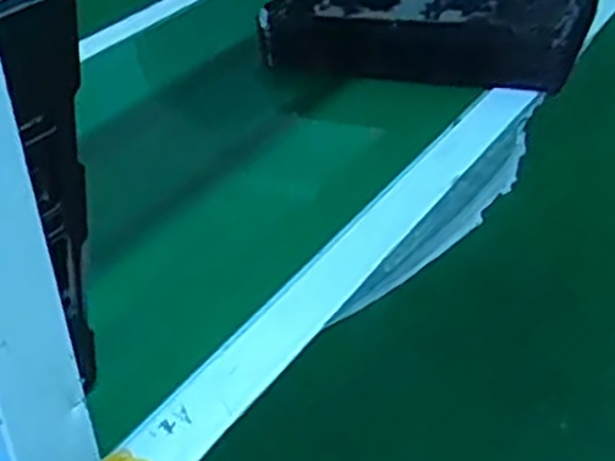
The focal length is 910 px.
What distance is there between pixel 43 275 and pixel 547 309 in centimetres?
35.0

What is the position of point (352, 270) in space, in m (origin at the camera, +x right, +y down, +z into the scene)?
(0.030, 0.027, 0.606)

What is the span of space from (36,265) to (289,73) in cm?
60.6

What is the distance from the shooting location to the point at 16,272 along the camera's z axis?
325 millimetres

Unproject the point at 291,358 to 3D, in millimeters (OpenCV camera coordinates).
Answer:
(-9, 75, 529)

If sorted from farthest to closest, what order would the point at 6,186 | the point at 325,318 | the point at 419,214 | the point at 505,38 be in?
the point at 505,38 > the point at 419,214 > the point at 325,318 > the point at 6,186

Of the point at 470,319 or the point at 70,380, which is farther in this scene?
the point at 470,319

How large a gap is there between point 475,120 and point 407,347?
300 mm

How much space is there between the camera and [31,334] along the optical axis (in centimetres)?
34.0

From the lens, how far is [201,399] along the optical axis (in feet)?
1.651

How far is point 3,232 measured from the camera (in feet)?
1.038

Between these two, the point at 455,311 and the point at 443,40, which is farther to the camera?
the point at 443,40

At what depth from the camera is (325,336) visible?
54.8 cm

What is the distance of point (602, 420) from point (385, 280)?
165mm

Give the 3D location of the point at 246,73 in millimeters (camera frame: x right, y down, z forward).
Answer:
(-62, -157, 928)

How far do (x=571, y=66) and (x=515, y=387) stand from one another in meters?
0.397

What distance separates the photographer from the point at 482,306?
1.898 ft

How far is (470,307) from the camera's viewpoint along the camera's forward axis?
578 millimetres

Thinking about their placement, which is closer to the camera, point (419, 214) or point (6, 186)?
point (6, 186)

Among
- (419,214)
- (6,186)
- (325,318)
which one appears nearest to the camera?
(6,186)

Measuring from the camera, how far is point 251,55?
0.915m

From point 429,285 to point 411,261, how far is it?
0.023 m

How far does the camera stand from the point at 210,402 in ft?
1.639
